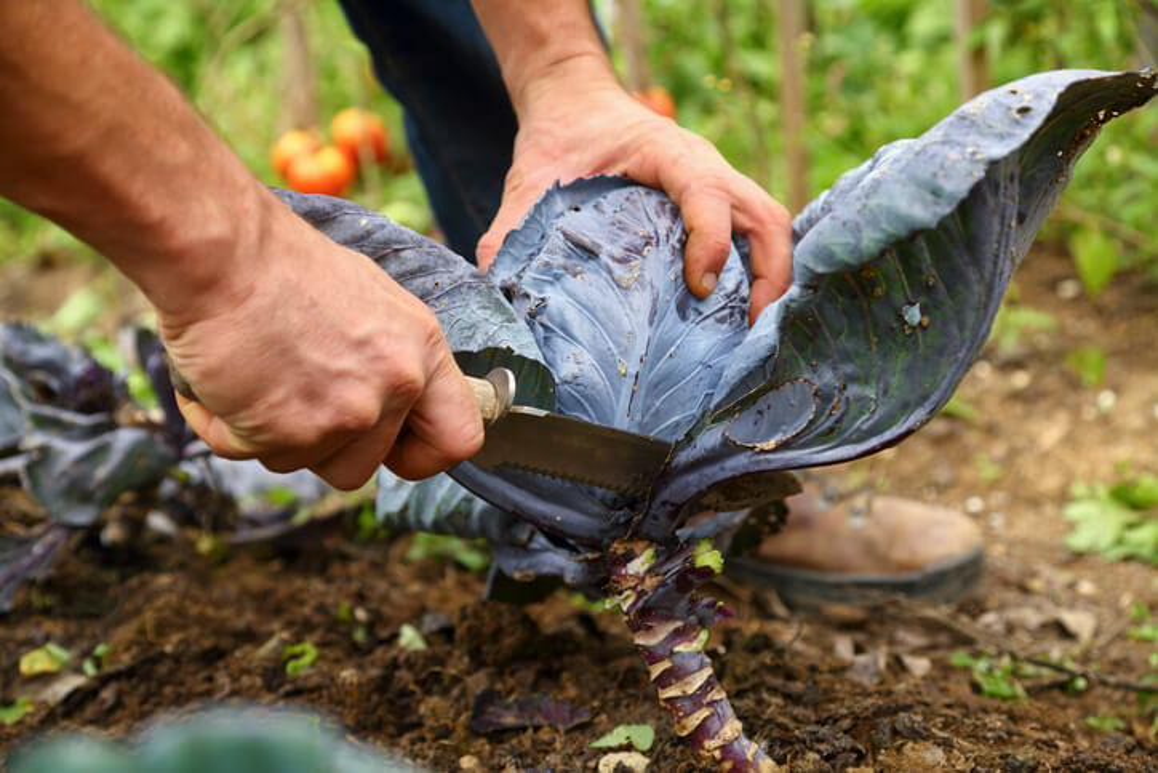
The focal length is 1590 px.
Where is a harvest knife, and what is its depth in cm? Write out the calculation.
Pixel: (547, 439)
Edge pixels: (173, 367), (662, 463)
Span in the image = √((662 − 173)² + (463 − 367)²) = 498 px
Physical span ≈ 18.6 cm
Depth = focal length × physical span ÷ span in the image = 1590 × 18.6 ÷ 498 = 59.4 cm
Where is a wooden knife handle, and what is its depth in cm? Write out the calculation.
Pixel: (485, 389)
Edge pixels: (171, 380), (514, 396)
Span in the image = √((514 − 171)² + (396 − 380)²) = 343 px
Physical span ≈ 12.3 cm
Depth = focal length × physical span ÷ span in the image = 1590 × 12.3 ÷ 343 = 57.0 cm
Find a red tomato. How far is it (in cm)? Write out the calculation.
Pixel: (322, 172)
Edge pixels: (287, 175), (357, 170)
Span in the image = √((357 − 287)² + (175 − 170)²) = 70 px
Physical span ≈ 7.3 cm
Depth = focal length × physical span ÷ span in the image = 1590 × 7.3 ÷ 70 = 165.8 cm
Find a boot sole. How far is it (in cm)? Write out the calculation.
Pixel: (862, 586)
Edge pixels: (725, 573), (981, 576)
Span in the image = √((981 − 725)² + (576 − 573)²) = 256 px
Physical span ≈ 14.7 cm
Depth = focal length × physical span ÷ span in the image = 1590 × 14.7 ÷ 256 = 91.3 cm
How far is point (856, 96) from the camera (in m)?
1.483
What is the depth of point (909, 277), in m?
0.560
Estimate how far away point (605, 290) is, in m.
0.644
